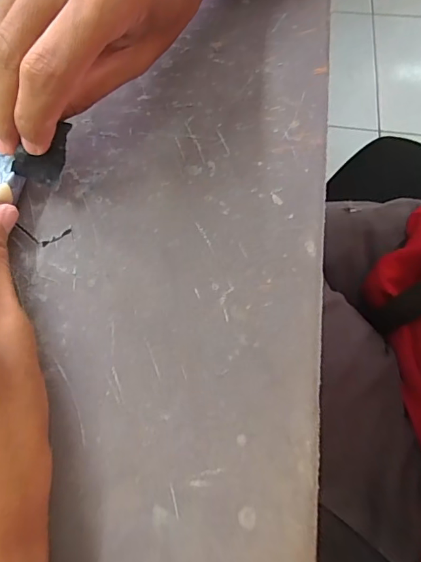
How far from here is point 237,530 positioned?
0.607ft

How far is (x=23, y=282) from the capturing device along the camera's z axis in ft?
0.652

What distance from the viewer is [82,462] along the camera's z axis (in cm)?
18.6

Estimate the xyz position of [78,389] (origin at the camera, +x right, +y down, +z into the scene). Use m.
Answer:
(-0.054, 0.039, 0.191)

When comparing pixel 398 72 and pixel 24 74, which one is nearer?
pixel 24 74

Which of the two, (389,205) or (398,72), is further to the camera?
(398,72)

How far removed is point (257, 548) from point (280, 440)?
33 mm

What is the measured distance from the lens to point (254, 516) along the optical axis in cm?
18.6

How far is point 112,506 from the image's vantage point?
0.184 m

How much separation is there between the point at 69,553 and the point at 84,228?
0.387 ft

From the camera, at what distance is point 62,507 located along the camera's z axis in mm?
182

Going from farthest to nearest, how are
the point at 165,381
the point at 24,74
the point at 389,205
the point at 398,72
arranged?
the point at 398,72 → the point at 389,205 → the point at 165,381 → the point at 24,74

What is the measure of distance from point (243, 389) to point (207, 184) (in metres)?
0.089

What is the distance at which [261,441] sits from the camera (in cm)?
19.1

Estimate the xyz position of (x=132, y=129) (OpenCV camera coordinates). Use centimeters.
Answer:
(-4.1, -7.9, 22.0)

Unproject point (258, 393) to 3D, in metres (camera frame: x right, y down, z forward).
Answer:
(0.016, 0.038, 0.196)

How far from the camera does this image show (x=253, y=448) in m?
0.190

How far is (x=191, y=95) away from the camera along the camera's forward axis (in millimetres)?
227

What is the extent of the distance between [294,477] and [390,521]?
265 millimetres

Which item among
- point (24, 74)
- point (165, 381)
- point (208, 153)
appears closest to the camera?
point (24, 74)

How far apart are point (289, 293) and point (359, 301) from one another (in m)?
0.296

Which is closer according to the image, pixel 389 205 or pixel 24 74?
pixel 24 74

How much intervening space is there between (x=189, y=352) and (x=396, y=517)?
11.50 inches
